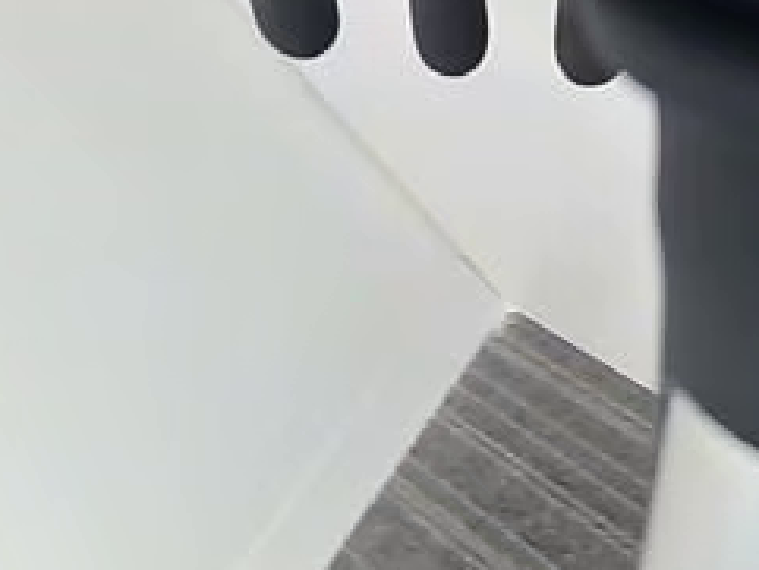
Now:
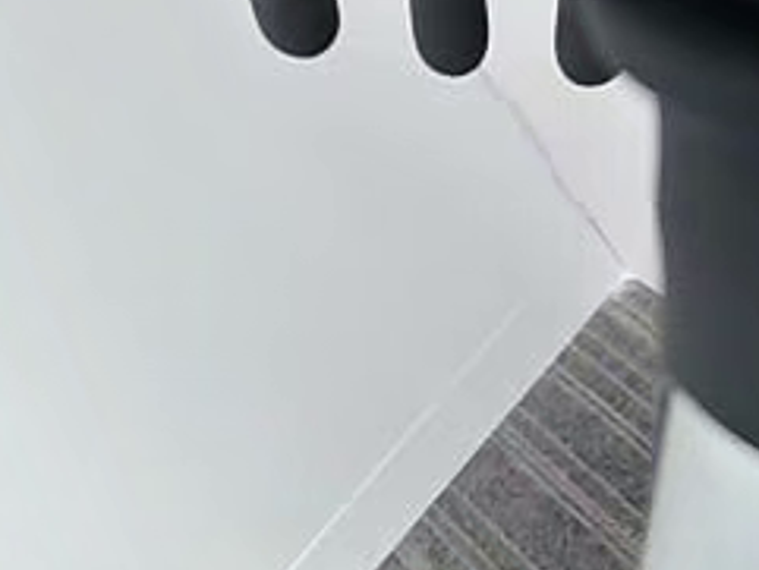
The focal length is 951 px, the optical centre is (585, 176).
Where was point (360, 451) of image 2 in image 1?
[240, 529]
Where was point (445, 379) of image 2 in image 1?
[328, 441]
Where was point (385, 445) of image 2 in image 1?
[268, 518]
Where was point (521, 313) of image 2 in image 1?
[404, 362]
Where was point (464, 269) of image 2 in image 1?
[336, 324]
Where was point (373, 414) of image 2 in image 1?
[250, 488]
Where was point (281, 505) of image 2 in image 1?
out of view
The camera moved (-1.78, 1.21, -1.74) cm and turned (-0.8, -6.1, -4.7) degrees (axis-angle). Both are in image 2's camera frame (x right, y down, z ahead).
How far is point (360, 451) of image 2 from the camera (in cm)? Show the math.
Same point in image 1: (240, 529)
Lens distortion: small
Without the rotation = (240, 529) rotated by (0.8, 6.1, 4.7) degrees = (326, 478)
Shift in x = 326 - 360 = -34 px
Pixels from centre = 326 - 585 = -259 px
Depth = (focal length * move right - pixels from centre * move ahead) / shift = (951 * (-1.78) - (-259) * (-1.74)) / (-34) = (-1692.78 - 450.66) / (-34) = -2143.44 / (-34) = 63.0 cm
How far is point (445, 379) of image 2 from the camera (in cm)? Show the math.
Same point in image 1: (328, 441)
Lens distortion: small
Without the rotation = (328, 441) rotated by (0.8, 6.1, 4.7) degrees = (415, 403)
Shift in x = 415 - 445 = -30 px
Pixels from centre = 415 - 585 = -170 px
Depth = (focal length * move right - pixels from centre * move ahead) / shift = (951 * (-1.78) - (-170) * (-1.74)) / (-30) = (-1692.78 - 295.8) / (-30) = -1988.58 / (-30) = 66.3 cm
